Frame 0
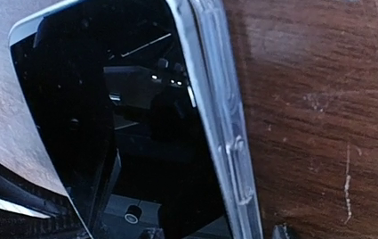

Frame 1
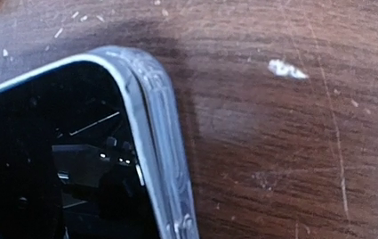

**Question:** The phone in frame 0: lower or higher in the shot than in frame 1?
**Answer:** higher

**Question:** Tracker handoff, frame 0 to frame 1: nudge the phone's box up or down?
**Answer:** down

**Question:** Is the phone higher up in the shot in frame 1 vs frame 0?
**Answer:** no

